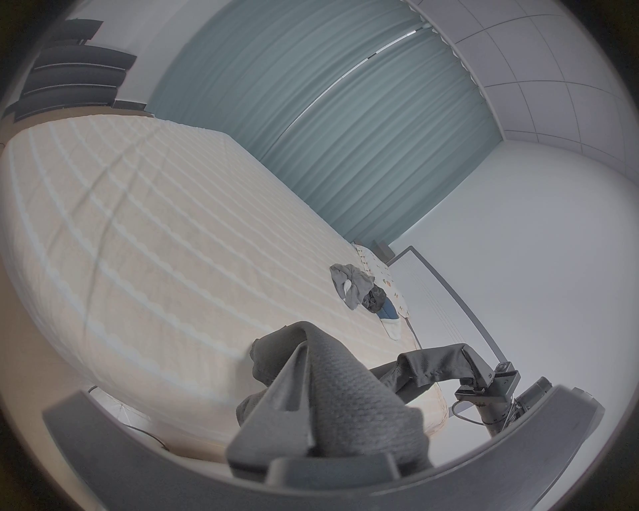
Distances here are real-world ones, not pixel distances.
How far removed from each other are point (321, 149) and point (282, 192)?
73.6 cm

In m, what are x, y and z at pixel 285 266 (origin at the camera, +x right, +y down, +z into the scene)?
(-0.103, 0.036, 0.538)

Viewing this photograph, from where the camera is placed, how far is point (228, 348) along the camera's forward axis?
241 millimetres

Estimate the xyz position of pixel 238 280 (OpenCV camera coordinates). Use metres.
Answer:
(-0.174, 0.056, 0.356)

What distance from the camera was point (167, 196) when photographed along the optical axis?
0.32 m

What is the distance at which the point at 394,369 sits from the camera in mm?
184

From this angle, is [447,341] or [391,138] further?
[391,138]

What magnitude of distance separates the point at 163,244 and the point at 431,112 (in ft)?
7.50

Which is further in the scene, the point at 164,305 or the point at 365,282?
the point at 365,282

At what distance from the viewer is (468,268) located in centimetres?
108.0

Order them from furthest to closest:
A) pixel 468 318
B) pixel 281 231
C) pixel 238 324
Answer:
pixel 468 318 → pixel 281 231 → pixel 238 324

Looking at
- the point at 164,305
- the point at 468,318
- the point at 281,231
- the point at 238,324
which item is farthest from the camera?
the point at 468,318

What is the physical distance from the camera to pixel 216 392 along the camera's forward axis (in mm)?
177

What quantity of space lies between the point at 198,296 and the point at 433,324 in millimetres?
1366

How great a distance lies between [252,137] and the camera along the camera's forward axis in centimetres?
137.9

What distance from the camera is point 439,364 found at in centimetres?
16.6

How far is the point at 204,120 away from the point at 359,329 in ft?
7.05

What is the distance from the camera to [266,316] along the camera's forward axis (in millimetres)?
352

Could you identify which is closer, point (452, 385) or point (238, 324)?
point (238, 324)

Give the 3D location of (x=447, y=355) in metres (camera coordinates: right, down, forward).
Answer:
(0.165, 0.129, 0.168)

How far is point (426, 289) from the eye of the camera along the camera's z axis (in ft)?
4.15

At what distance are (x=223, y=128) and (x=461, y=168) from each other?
8.587 feet

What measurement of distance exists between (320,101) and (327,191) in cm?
87.2
